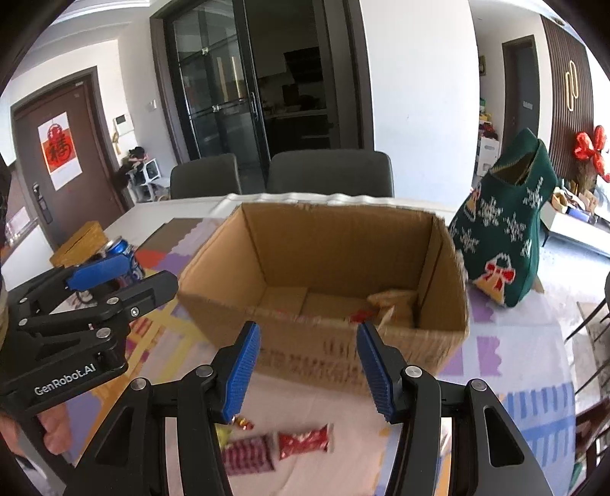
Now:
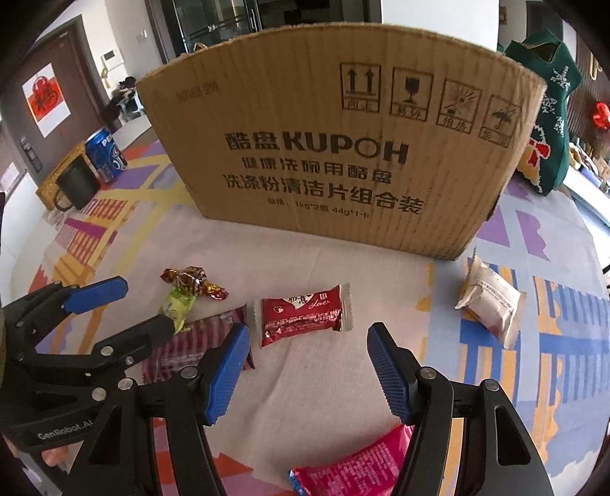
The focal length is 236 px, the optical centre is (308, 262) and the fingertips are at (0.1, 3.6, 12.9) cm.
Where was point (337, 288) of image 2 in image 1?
[326, 426]
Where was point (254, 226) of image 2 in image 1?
[266, 376]
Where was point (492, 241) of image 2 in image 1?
[448, 374]
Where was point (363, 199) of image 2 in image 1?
[345, 367]
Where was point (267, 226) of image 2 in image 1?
[276, 377]
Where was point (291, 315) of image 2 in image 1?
[297, 444]
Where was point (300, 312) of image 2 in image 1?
[303, 443]
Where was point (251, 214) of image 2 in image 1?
[263, 367]
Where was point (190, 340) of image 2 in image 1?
[231, 456]
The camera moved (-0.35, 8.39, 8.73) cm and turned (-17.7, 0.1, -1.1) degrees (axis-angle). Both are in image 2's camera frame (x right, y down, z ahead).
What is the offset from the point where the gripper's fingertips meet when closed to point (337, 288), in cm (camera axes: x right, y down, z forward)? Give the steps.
In image 1: (326, 426)
Lens distortion: too large to triangulate
Estimated depth ≈ 15.1 cm
Right of the camera = (x − centre x) × depth ÷ focal length = (337 − 308) × 15.1 ÷ 236 = 1.9 cm
Down from the camera = (y − centre y) × depth ÷ focal length = (288 − 262) × 15.1 ÷ 236 = 1.7 cm
Offset = (right, down, depth) − fingertips = (1.9, 1.7, 15.1) − (0.1, 3.6, 12.9) = (1.8, -1.9, 2.2) cm
Would closing now pinch that exact spot? no
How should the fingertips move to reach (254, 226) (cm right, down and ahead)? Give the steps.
In image 1: (266, 376)
Lens distortion: too large to triangulate
Estimated depth ≈ 20.2 cm
Right of the camera ≈ -4.8 cm
Down from the camera ≈ -3.2 cm
Offset = (right, down, depth) − fingertips = (-4.8, -3.2, 20.2) − (0.1, 3.6, 12.9) = (-4.9, -6.8, 7.3) cm
Would closing now pinch that exact spot? no
